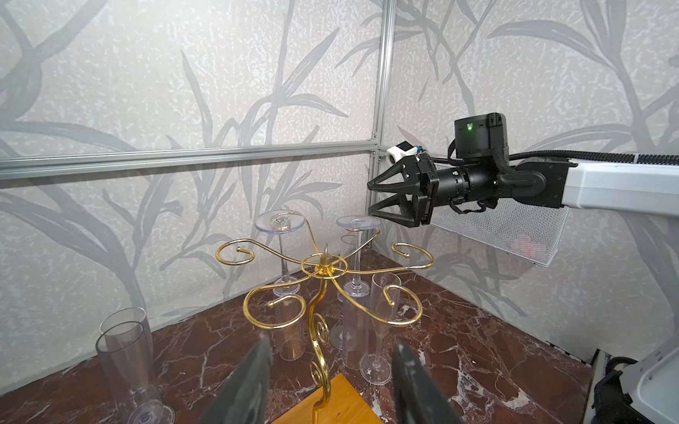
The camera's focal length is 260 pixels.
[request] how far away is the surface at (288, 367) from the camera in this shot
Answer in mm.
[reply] It's roughly 560 millimetres from the lens.
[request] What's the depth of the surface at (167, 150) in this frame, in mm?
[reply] The depth is 564 millimetres.
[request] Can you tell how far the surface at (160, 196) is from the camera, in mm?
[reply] Close to 591 millimetres.
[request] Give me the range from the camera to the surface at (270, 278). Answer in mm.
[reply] Depth: 868 millimetres.
